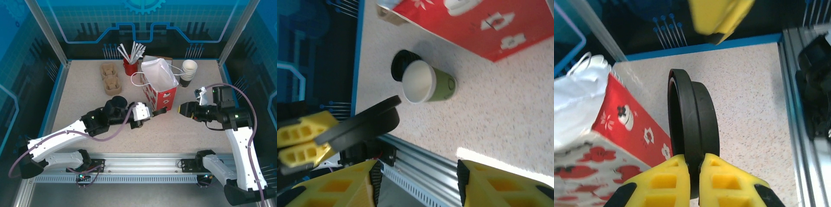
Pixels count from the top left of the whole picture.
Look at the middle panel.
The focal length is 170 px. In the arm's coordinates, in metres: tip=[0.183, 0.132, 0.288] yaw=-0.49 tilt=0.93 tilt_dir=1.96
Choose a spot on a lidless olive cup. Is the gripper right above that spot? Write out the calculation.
Lidless olive cup: pixel (430, 84)
Spot straight below the gripper: (535, 133)
Error right in the image ≈ -0.138 m
Error up in the image ≈ 0.091 m
Image right, in the arm's axes = (cos(yaw), sin(yaw)) = (cos(-0.49), sin(-0.49)) = (0.882, -0.471)
Image up, in the arm's axes = (-sin(yaw), cos(yaw)) = (0.471, 0.882)
Move = error right × image right + error up × image up = -0.138 × (0.882, -0.471) + 0.091 × (0.471, 0.882) = (-0.079, 0.145) m
Target = tip + move = (0.183, 0.132) + (-0.079, 0.145) = (0.104, 0.277) m
Distance to move = √((-0.079)² + 0.145²) = 0.165 m
Lined up (within 0.02 m)? 0.165 ≥ 0.02, so no
